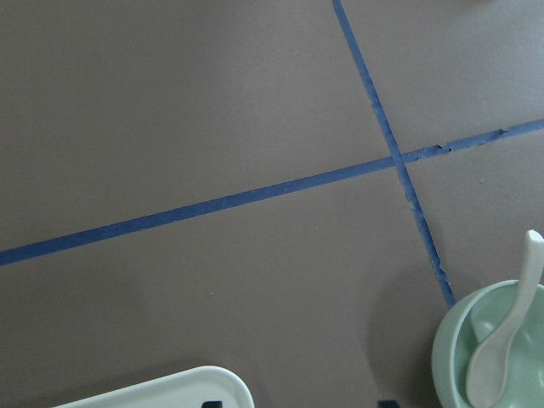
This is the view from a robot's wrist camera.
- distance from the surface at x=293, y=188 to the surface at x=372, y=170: 3.0 in.
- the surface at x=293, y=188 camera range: 13.2 in.
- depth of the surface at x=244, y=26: 14.1 in.
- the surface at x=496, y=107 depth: 16.0 in.
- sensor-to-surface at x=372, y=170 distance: 14.0 in.
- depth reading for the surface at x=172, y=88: 13.0 in.
